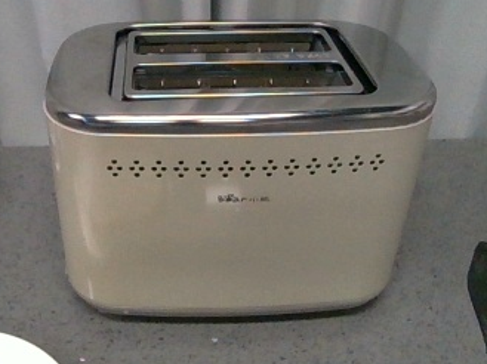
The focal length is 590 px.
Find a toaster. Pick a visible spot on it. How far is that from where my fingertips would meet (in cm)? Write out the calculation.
Where the fingertips would meet: at (212, 257), depth ≈ 10.0 cm
Toaster: at (236, 159), depth ≈ 35.0 cm
Forward = object depth - fingertip depth = 35.0 - 10.0 = 25.0 cm
Right of the fingertips ≈ 3.3 cm
Down from the fingertips ≈ -0.2 cm
Total distance = √(forward² + right² + down²) = √(25.0² + 3.3² + (-0.2)²) = 25.2 cm
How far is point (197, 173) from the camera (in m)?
0.356
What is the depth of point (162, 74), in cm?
39.5
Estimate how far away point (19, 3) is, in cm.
58.5
